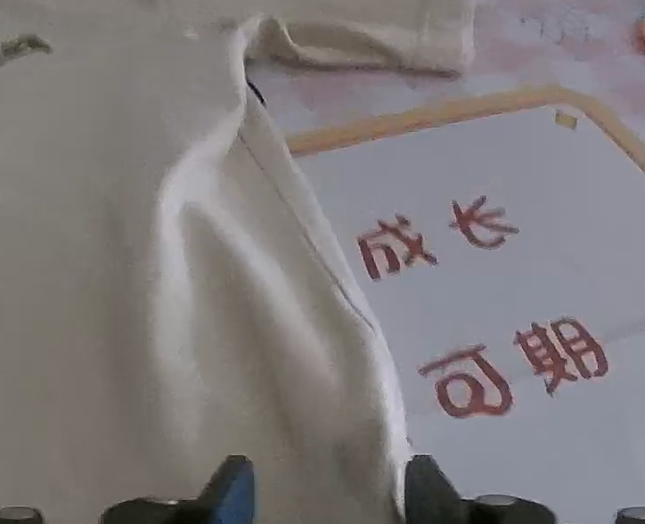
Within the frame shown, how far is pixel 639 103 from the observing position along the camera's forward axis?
32.1 cm

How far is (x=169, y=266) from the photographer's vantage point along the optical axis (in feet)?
0.721

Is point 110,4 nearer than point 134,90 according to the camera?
No

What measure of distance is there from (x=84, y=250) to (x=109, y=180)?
0.040 metres

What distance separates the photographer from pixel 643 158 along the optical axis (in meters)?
0.288

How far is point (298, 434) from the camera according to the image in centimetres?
18.7

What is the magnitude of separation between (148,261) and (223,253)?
0.086 feet

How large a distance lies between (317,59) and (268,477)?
0.719 feet

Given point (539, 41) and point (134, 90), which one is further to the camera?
point (539, 41)

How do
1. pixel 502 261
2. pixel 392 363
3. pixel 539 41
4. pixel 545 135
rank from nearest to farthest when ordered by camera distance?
pixel 392 363
pixel 502 261
pixel 545 135
pixel 539 41

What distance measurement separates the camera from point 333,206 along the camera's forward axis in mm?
262

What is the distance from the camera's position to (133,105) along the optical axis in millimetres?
304

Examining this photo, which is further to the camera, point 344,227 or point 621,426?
point 344,227

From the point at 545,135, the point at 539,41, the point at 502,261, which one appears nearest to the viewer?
the point at 502,261

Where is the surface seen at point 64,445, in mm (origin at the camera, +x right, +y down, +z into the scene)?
(-79, 55, 187)

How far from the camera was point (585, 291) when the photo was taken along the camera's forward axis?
9.14 inches

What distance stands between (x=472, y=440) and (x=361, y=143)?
0.481 ft

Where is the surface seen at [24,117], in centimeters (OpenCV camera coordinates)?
(-14.9, -7.5, 30.6)

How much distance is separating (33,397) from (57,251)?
0.213ft

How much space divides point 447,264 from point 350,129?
0.291 feet

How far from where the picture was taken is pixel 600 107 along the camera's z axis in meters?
0.316

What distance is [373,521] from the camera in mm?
165

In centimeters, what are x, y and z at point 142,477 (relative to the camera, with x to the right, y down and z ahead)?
(-5.2, 6.1, 18.0)
